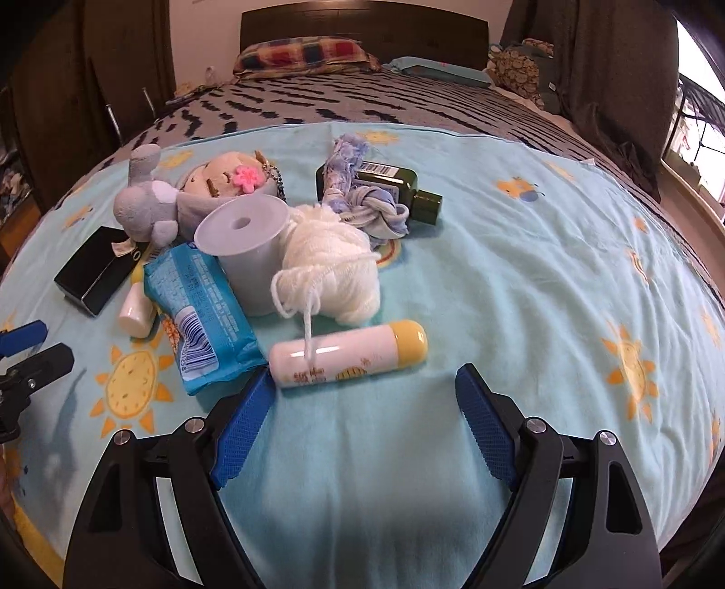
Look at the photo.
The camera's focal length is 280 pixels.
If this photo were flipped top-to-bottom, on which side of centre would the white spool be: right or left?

Left

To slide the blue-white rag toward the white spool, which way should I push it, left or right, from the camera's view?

Left

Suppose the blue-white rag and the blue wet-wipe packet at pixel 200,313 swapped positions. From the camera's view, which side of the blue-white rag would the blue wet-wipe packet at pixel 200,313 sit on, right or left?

Right

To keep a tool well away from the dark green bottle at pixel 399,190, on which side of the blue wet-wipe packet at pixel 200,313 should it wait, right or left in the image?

Left

